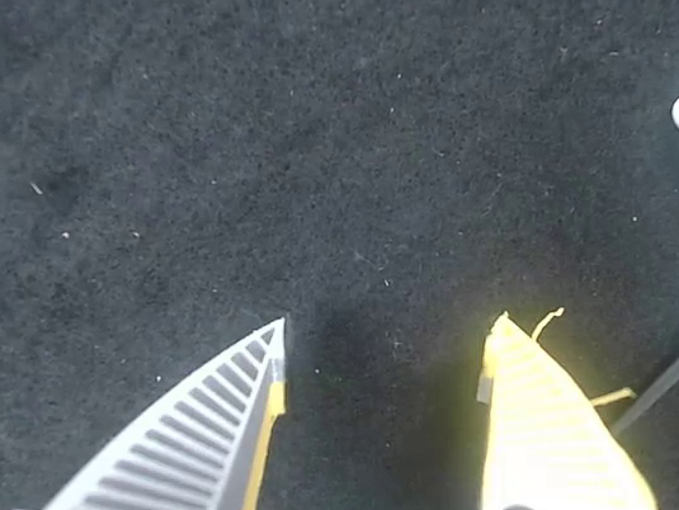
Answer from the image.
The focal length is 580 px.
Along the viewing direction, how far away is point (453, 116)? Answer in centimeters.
About 13.8 centimeters.

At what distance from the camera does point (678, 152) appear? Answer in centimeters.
I'd say 14.3 centimeters.

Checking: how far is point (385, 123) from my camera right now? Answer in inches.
It's 5.4 inches away.

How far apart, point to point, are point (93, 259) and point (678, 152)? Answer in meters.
Around 0.144 meters.

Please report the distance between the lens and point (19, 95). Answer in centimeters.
That's 13.1 centimeters.

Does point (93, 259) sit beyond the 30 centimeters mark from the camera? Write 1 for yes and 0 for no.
0

